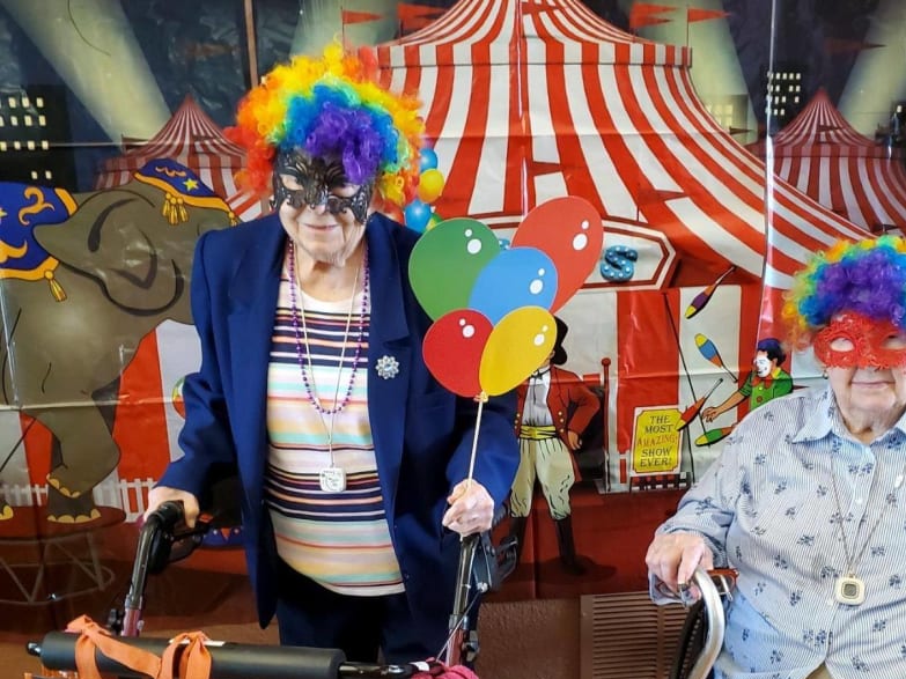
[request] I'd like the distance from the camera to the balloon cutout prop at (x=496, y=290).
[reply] Close to 175.7 centimeters.
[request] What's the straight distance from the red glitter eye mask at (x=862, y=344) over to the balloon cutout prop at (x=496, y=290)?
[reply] About 62.3 centimeters apart.
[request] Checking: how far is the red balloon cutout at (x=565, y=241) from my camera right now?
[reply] 178.5 centimeters.
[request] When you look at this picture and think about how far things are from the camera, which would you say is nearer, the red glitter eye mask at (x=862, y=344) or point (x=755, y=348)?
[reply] I'd say the red glitter eye mask at (x=862, y=344).
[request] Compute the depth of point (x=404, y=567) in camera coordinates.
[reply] 187.3 centimeters, roughly.
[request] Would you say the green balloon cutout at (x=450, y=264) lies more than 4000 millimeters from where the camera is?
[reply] No
